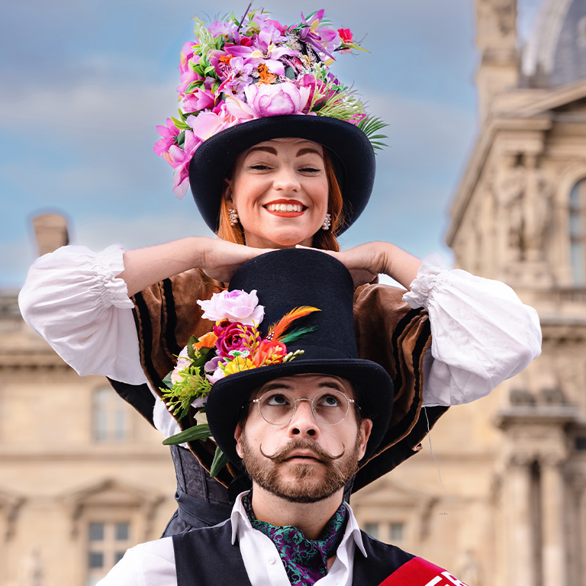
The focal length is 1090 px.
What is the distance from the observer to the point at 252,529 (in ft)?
9.48

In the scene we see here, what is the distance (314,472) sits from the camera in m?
2.82

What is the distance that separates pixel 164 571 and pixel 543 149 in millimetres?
21463

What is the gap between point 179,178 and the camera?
347cm

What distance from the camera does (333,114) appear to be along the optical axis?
336 cm

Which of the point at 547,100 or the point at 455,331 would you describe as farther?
the point at 547,100

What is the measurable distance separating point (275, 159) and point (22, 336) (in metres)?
22.1

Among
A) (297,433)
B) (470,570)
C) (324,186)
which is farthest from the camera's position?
(470,570)

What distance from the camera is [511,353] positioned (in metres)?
3.00

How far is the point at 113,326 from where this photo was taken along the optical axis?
3.11m

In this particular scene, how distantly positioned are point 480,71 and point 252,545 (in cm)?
2364

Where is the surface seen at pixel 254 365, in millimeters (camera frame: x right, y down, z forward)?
(-103, 195, 2908)

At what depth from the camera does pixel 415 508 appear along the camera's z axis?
23.2m

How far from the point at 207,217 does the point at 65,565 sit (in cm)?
2121

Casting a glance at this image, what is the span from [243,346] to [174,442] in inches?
16.4

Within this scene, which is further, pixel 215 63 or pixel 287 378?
pixel 215 63

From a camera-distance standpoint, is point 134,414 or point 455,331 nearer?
point 455,331

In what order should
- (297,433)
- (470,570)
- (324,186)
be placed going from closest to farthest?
(297,433), (324,186), (470,570)

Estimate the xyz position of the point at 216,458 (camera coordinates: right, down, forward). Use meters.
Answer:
(-0.23, 0.49, 3.19)

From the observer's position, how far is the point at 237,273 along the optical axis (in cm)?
313

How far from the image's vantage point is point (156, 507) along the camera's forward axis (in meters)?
23.4

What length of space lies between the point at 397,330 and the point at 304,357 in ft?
1.50

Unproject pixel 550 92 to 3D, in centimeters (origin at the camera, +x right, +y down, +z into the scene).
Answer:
(550, -428, 2320)
